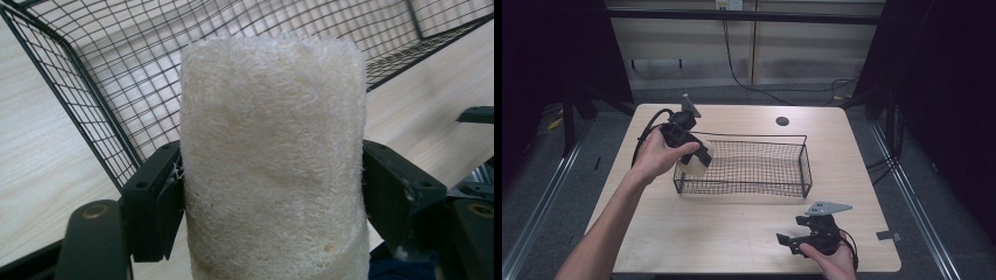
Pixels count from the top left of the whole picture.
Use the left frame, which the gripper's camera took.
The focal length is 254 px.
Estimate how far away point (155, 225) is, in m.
0.067
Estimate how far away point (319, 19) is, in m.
0.275
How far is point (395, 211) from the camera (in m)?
0.072
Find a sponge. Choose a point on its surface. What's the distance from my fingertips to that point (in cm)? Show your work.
Where the fingertips would meet: at (268, 156), depth ≈ 11.4 cm
Sponge: at (274, 158), depth ≈ 6.8 cm
Forward = object depth - fingertip depth = 6.8 - 11.4 = -4.6 cm
Right of the fingertips ≈ -0.2 cm
Down from the fingertips ≈ -0.3 cm
Straight-line distance = √(forward² + right² + down²) = √((-4.6)² + (-0.2)² + (-0.3)²) = 4.6 cm
